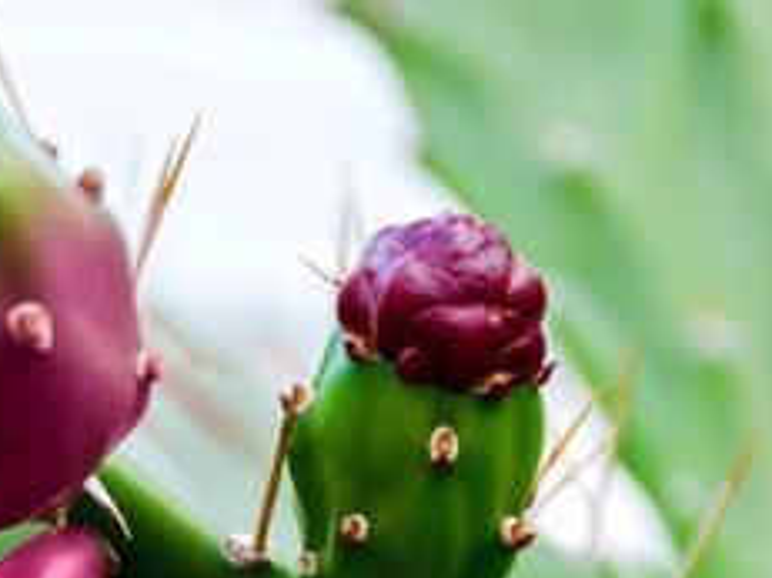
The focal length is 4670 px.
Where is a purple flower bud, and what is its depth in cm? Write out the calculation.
Position in the image: (449, 305)
Opposite edges: (352, 272), (546, 345)
Apparent span = √((546 - 352)² + (345 - 272)²) = 207 px
Actual span ≈ 2.0 cm
Depth = focal length · actual span / apparent span = 4670 · 2.0 / 207 = 45.1 cm
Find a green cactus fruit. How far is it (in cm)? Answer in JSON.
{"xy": [416, 462], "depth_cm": 45.9}
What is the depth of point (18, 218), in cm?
43.1
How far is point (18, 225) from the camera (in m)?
0.43
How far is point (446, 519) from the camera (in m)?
0.46
